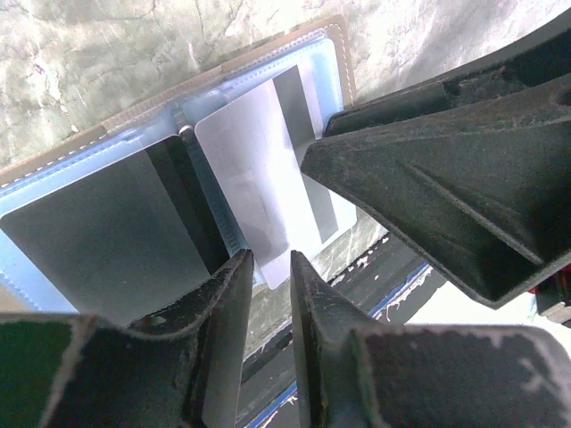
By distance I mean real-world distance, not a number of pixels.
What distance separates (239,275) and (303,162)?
0.047 m

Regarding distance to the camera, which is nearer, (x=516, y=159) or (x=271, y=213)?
(x=516, y=159)

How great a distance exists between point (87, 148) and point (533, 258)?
0.132m

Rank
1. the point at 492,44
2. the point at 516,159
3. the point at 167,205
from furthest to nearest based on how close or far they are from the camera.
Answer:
the point at 492,44, the point at 167,205, the point at 516,159

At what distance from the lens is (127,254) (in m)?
0.116

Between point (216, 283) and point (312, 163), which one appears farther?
point (312, 163)

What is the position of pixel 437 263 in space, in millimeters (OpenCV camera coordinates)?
(50, 16, 115)

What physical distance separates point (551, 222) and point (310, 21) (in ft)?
0.349

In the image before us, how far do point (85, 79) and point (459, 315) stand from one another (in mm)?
408

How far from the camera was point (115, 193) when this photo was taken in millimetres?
108

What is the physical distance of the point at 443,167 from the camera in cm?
10.4

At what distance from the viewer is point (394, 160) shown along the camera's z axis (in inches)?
4.33

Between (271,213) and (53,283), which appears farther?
(271,213)

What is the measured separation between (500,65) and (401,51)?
0.228 ft

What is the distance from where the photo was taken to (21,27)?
0.282ft

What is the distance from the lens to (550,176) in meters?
0.091

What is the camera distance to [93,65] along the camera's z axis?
0.098 metres

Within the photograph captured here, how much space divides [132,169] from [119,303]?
47 mm

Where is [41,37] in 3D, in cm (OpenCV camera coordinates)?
(-6.2, -4.6, 8.9)

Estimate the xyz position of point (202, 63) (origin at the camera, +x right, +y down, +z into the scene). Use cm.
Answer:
(-2.7, -5.1, 11.5)

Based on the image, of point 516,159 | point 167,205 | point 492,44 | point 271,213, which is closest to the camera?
point 516,159

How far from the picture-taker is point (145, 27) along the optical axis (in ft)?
0.333

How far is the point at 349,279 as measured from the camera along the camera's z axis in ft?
0.737
